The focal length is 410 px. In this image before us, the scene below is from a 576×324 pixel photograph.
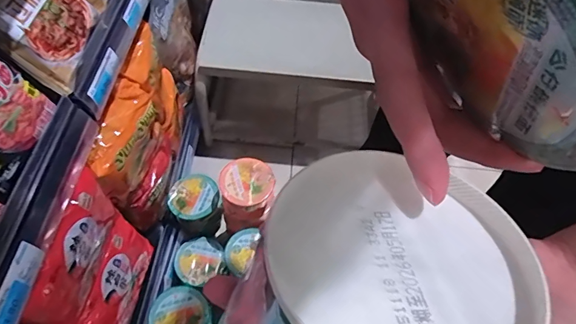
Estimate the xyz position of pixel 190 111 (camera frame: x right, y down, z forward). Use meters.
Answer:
(-0.247, -0.127, 1.035)

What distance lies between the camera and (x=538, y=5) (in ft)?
0.372

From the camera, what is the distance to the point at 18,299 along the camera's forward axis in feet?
1.421

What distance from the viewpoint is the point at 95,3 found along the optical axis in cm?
59.5

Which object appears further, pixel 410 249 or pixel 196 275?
pixel 196 275

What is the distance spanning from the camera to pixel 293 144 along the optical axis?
1123mm

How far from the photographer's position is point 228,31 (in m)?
0.956

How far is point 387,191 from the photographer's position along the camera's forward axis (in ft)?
0.474

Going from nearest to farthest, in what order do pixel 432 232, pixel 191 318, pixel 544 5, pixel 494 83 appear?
pixel 544 5 < pixel 432 232 < pixel 494 83 < pixel 191 318

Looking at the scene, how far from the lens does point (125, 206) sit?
0.713m

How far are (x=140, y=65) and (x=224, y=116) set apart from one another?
433 mm

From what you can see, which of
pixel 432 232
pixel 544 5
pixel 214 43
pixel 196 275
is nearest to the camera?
pixel 544 5

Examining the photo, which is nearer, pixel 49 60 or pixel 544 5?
pixel 544 5

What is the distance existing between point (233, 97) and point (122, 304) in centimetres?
67.1

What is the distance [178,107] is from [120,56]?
0.291 meters

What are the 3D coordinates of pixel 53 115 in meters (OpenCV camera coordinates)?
(-0.284, -0.056, 0.495)

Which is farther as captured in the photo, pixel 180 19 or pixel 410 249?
pixel 180 19

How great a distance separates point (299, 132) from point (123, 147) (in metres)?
0.587

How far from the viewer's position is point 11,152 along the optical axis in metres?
0.458

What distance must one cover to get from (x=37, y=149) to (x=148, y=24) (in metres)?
0.404

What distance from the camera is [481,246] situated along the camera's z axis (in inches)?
5.21

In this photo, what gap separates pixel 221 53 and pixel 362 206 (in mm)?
841

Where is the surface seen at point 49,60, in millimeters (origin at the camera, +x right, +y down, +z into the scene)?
(-300, -127, 515)
